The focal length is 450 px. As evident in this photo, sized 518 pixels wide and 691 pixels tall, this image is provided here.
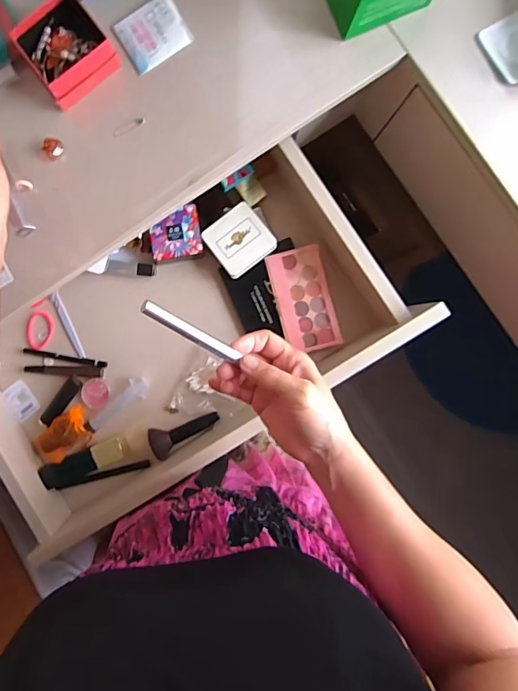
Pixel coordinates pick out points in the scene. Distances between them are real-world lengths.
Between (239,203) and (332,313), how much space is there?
0.637ft

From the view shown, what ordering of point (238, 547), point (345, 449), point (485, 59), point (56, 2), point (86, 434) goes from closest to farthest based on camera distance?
point (238, 547)
point (345, 449)
point (56, 2)
point (485, 59)
point (86, 434)

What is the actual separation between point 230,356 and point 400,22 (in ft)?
1.449

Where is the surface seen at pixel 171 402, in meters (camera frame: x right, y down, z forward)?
(-0.131, 0.080, 0.631)

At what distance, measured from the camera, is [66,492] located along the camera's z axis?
2.108ft

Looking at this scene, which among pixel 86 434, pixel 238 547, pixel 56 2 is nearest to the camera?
pixel 238 547

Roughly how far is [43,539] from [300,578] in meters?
0.414

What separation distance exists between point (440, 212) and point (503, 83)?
176 mm

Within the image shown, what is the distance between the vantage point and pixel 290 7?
1.704 feet

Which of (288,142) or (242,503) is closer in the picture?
(242,503)

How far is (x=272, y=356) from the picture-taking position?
16.10 inches

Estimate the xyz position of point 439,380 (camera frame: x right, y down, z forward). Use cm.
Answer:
(54.3, 10.3, 154.3)

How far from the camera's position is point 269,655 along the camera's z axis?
0.247 metres

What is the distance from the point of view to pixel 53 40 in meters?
0.467

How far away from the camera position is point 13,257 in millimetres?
497

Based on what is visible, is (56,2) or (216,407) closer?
(56,2)

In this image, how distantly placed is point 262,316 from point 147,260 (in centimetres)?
18.2

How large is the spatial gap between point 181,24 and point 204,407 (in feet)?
1.588

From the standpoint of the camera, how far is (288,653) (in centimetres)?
24.8

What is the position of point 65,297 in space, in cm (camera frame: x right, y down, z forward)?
(-28.8, -7.2, 61.3)

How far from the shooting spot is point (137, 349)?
636 mm

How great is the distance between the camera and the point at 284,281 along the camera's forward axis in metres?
0.625

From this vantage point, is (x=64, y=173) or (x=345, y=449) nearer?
(x=345, y=449)
